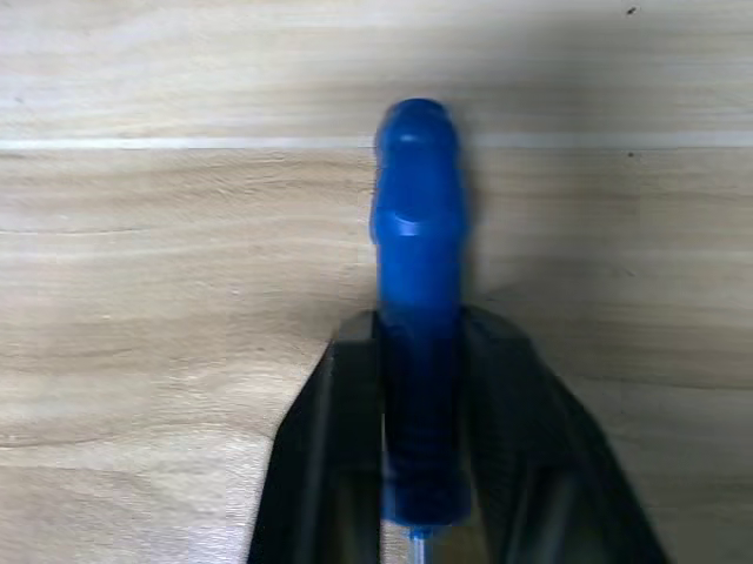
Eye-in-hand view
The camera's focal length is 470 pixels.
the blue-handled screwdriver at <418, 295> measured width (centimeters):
1.6
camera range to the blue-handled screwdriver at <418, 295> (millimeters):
89
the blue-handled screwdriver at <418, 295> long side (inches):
3.3
